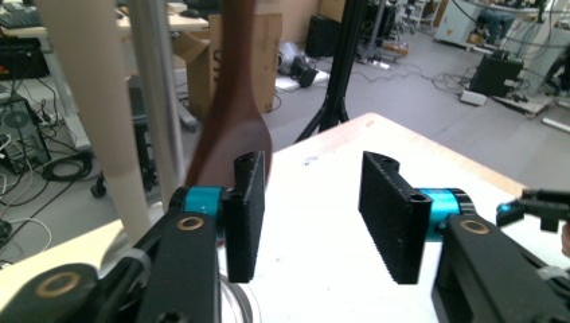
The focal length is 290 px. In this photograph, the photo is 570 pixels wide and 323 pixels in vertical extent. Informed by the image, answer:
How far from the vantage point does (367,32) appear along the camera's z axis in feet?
11.447

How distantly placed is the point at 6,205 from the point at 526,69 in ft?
12.854

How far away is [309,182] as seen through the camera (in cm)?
54.9

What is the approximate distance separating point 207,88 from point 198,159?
1674 mm

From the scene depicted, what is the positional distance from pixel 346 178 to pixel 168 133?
0.443 m

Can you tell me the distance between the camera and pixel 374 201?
9.7 centimetres

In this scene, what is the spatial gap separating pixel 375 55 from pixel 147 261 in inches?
148.32

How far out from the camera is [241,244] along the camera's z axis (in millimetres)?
79

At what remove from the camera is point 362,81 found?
9.507 ft

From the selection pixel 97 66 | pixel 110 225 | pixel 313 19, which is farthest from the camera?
pixel 313 19

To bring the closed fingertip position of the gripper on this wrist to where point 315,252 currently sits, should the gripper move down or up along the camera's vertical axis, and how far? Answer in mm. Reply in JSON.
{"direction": "down", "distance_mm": 125}

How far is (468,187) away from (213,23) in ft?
4.610

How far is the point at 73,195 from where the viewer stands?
1.283 m

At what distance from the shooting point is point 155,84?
157mm

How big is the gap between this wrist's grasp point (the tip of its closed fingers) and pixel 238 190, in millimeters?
40

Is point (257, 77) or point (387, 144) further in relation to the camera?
point (257, 77)

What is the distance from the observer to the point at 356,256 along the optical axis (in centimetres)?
42.6

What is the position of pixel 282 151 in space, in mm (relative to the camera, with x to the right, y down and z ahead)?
(-5, -22, 644)

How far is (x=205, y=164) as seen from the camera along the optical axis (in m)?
0.146

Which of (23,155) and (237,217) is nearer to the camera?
(237,217)

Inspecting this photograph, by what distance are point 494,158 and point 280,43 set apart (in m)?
1.902

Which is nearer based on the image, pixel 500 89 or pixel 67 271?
pixel 67 271

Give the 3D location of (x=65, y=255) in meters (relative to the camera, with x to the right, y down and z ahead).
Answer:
(-0.296, 0.126, 0.389)

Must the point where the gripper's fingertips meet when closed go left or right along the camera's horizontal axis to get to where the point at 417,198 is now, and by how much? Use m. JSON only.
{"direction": "right", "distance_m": 0.025}

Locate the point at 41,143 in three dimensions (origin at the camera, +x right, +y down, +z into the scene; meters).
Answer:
(-1.141, -0.083, 1.351)

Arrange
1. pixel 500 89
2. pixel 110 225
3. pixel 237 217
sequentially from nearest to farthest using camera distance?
pixel 237 217, pixel 110 225, pixel 500 89

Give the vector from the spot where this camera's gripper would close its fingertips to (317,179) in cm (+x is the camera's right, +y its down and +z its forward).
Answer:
(5.3, 2.8, 44.6)
